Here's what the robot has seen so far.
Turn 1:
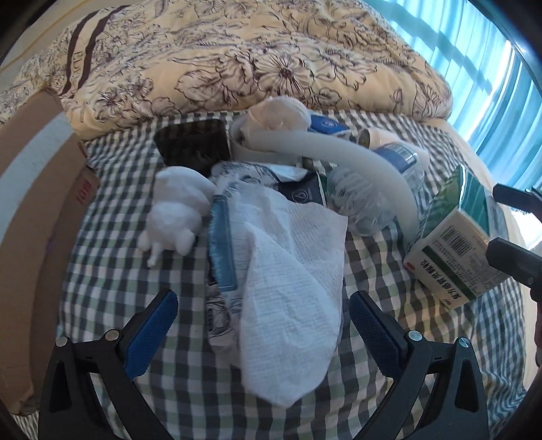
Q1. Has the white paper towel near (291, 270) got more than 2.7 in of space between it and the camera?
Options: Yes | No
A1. Yes

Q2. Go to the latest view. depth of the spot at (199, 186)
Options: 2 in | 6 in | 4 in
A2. 6 in

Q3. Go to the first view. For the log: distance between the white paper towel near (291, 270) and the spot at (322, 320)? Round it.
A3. 1 in

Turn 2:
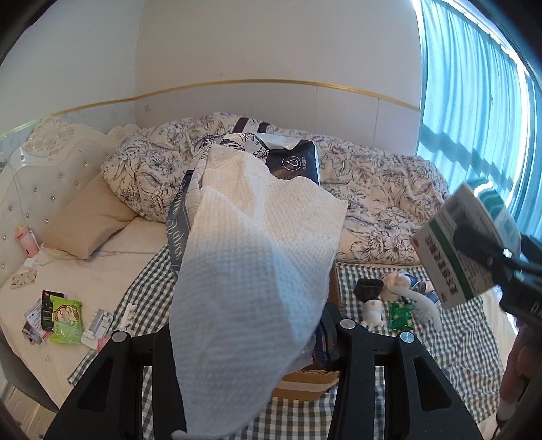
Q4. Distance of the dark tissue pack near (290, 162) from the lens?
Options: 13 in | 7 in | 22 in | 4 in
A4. 4 in

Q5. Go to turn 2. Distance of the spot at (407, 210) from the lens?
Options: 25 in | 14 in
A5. 25 in

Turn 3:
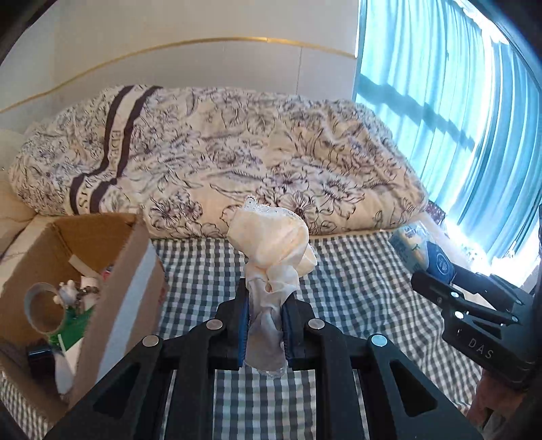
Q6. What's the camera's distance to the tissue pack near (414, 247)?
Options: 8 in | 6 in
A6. 6 in

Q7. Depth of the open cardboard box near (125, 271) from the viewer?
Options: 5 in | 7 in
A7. 7 in

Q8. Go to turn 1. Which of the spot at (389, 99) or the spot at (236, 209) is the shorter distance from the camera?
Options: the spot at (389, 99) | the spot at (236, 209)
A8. the spot at (236, 209)

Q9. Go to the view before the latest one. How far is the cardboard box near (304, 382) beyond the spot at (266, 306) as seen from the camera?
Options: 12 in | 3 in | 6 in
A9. 6 in

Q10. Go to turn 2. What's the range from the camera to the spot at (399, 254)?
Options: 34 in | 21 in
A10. 21 in

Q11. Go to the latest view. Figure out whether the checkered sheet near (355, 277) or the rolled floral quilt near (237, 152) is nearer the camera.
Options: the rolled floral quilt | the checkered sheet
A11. the checkered sheet

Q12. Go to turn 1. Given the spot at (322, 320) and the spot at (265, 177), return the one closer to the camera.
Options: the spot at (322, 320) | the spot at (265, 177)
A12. the spot at (322, 320)

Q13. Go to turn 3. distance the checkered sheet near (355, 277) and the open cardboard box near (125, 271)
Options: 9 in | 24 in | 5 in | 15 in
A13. 15 in

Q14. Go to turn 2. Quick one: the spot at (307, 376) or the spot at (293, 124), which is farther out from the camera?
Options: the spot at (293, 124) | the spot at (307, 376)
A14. the spot at (293, 124)

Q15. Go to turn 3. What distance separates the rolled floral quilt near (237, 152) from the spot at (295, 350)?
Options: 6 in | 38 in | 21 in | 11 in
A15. 21 in

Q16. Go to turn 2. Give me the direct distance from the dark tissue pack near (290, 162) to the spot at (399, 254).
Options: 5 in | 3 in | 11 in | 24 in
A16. 24 in

